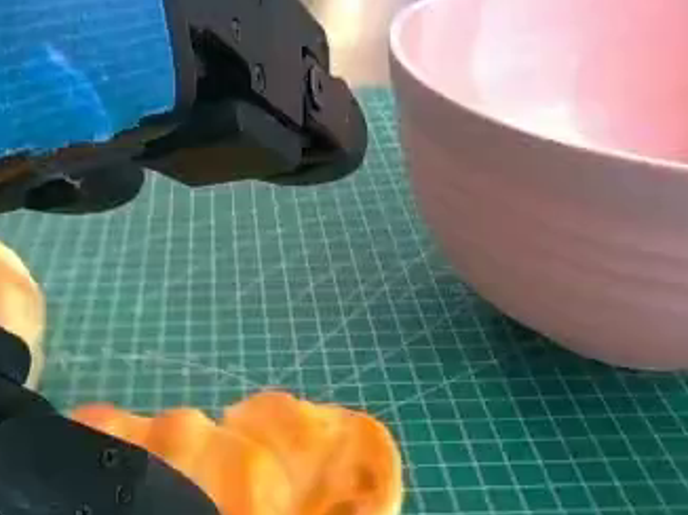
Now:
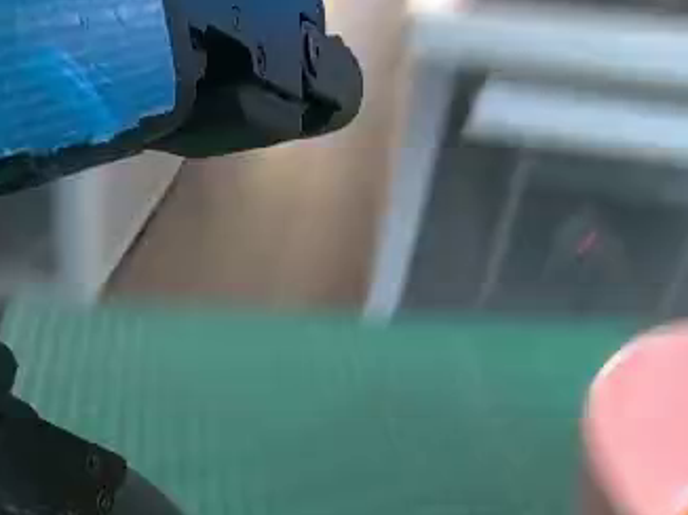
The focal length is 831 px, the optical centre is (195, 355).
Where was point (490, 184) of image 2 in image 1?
hidden
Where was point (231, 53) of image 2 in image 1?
on the gripper
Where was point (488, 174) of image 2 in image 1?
hidden
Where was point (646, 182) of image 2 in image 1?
hidden
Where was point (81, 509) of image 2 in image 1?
on the gripper
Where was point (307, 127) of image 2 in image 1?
on the gripper
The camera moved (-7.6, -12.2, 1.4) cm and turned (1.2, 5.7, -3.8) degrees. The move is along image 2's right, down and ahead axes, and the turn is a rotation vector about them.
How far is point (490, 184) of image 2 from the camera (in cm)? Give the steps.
In image 1: hidden, so can't triangulate
Estimated depth: about 121.6 cm
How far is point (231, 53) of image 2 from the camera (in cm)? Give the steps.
In image 1: it moves with the camera, so can't triangulate
Estimated depth: about 10.8 cm
